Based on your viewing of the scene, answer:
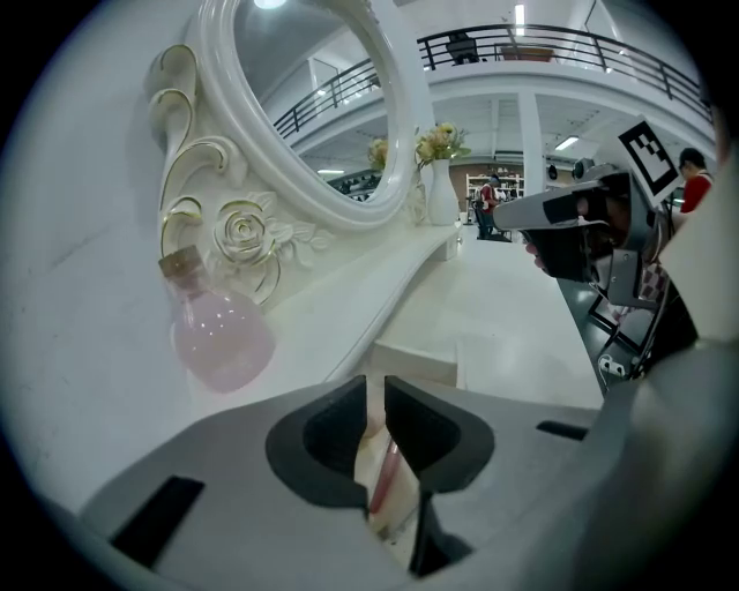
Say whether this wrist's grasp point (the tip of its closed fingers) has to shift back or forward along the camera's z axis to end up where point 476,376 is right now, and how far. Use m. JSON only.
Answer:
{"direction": "forward", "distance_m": 0.066}

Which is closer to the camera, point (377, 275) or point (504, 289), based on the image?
point (377, 275)

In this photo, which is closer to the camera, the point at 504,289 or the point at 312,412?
the point at 312,412

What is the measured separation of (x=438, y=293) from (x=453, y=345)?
14.3 cm

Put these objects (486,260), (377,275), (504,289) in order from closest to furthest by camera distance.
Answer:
(377,275) → (504,289) → (486,260)

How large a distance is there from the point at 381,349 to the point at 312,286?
135mm

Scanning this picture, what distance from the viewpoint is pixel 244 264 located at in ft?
0.50

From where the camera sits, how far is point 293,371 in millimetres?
119

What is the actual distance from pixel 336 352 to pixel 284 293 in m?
0.12

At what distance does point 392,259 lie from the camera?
303mm

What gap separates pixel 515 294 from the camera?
0.29m

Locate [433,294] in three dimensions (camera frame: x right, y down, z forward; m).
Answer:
(0.127, 0.005, 0.344)

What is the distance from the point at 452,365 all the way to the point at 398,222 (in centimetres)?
39.0

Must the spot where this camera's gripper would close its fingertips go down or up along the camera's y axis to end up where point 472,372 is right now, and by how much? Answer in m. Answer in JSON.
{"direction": "down", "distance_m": 0.043}

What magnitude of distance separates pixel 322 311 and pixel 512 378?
0.23 m

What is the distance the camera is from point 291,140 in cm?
332.1

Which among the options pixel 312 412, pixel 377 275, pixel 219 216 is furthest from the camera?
pixel 377 275

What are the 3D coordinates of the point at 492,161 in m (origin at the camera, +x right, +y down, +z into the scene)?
(3.248, -3.539, 3.438)

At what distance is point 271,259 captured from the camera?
0.18 metres

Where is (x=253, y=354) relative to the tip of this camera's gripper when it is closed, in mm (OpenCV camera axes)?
(-100, -4, 7)

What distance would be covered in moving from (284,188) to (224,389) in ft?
0.69

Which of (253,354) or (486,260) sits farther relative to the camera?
(486,260)

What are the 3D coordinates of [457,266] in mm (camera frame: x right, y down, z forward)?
(239, -74, 449)

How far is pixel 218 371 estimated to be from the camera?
9.7 cm

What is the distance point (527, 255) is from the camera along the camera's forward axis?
1.492ft

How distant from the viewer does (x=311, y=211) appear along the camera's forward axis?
215mm

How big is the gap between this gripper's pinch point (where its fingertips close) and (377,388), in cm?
8.1
